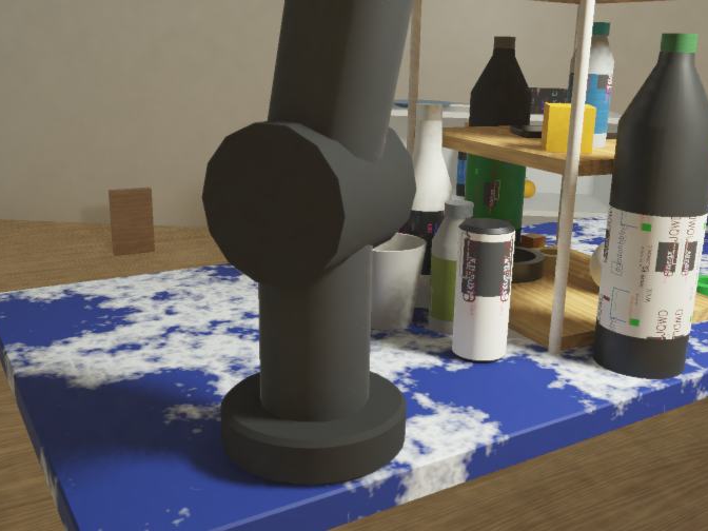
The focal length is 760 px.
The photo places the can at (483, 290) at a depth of 28 in.
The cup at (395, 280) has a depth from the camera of 31 in.
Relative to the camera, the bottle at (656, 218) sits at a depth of 26 in.
